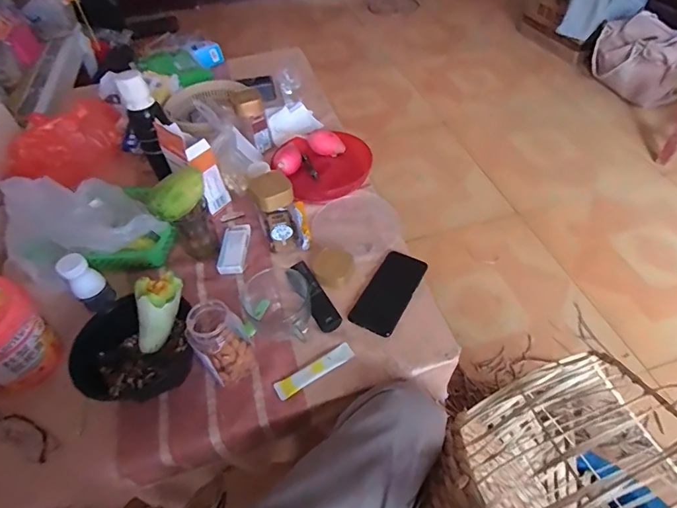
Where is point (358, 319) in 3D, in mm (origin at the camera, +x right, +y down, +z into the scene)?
(32, 104, 670)

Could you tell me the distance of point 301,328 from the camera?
1.987 feet

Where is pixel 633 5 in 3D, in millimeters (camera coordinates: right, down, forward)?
(1302, -1096, 1771)

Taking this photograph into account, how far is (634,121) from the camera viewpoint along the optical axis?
1.615 meters

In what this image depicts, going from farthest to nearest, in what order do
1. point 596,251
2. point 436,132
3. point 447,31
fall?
point 447,31 → point 436,132 → point 596,251

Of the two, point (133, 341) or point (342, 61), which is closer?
point (133, 341)

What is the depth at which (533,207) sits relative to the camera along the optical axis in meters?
1.380

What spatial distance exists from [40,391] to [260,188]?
1.474 feet

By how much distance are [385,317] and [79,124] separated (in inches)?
30.96

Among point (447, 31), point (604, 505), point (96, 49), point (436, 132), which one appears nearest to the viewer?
point (604, 505)

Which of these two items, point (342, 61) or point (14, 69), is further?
point (342, 61)

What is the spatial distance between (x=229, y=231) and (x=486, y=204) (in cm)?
94.6

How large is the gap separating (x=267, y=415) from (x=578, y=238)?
1137 mm

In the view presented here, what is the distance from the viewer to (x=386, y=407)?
52.7 centimetres

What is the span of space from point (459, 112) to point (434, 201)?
1.834ft

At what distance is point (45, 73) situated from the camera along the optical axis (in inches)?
54.56

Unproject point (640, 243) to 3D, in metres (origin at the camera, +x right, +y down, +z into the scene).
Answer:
(0.940, -0.033, 1.269)

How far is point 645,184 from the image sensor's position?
4.659ft

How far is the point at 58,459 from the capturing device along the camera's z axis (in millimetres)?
584

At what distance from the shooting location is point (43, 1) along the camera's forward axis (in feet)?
4.599

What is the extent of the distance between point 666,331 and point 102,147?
1.465 metres

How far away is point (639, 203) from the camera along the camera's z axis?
136.7cm

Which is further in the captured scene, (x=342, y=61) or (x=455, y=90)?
(x=342, y=61)
